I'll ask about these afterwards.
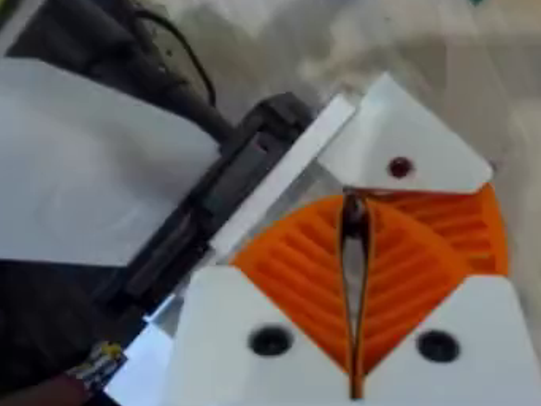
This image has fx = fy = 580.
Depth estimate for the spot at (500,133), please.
Roughly 361 mm
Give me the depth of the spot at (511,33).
Roughly 344 mm
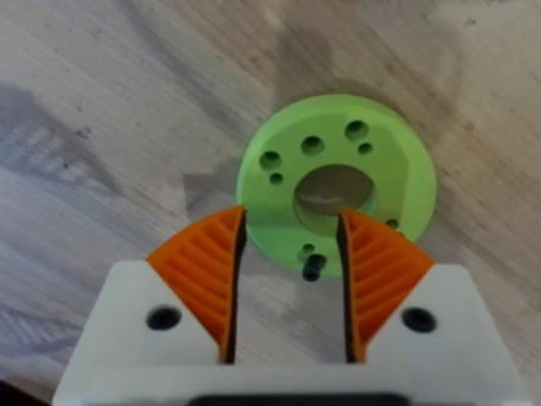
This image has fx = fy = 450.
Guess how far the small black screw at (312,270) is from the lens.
Roughly 208 mm
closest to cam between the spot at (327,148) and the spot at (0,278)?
The spot at (327,148)
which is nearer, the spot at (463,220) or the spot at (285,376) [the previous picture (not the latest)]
The spot at (285,376)
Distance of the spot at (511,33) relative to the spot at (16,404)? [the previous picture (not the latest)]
Roughly 1255 mm
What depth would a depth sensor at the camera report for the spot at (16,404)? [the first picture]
Roughly 1273 mm
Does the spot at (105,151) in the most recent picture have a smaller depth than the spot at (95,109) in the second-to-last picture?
No
